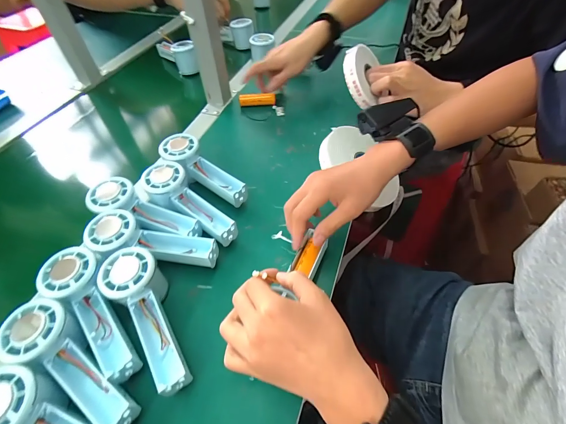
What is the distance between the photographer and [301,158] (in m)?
0.492

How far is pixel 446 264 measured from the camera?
99.4cm

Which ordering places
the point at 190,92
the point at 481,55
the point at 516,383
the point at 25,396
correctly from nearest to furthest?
1. the point at 25,396
2. the point at 516,383
3. the point at 481,55
4. the point at 190,92

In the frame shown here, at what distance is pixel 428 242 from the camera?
1014 millimetres

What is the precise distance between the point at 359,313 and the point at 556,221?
31.2 centimetres

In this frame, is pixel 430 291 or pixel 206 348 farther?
pixel 430 291

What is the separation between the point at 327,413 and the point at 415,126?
298 mm

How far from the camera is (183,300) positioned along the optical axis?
344 millimetres

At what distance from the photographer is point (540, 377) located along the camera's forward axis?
0.914 feet

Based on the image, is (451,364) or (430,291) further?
(430,291)

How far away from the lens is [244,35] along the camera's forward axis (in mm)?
733

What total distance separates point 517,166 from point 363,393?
858 mm

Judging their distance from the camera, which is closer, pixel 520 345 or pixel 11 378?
pixel 11 378

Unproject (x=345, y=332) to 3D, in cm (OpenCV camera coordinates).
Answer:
(5.1, 9.8, 24.0)

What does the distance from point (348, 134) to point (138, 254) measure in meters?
0.336

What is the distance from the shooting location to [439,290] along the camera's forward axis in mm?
440

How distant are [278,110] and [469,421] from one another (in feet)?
1.748

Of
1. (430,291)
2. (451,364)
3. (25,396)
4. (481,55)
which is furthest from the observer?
(481,55)

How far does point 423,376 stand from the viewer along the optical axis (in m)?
0.366

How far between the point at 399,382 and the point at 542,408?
0.142 meters

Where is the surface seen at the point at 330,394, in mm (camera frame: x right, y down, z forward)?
(35, 137, 222)

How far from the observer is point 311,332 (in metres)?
0.228

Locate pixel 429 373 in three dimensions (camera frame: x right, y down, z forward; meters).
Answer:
(0.180, 0.199, 0.367)
